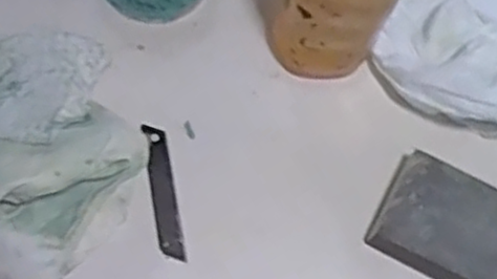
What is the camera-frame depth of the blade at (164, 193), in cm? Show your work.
Edge pixels: (152, 126), (173, 259)
Physical span across the line of sight ≈ 9.2 cm
Apparent span = √((173 − 152)² + (259 − 126)²) = 135 px
Focal length ≈ 740 px
Distance from the camera = focal length × physical span ÷ apparent span = 740 × 9.2 ÷ 135 = 50.4 cm
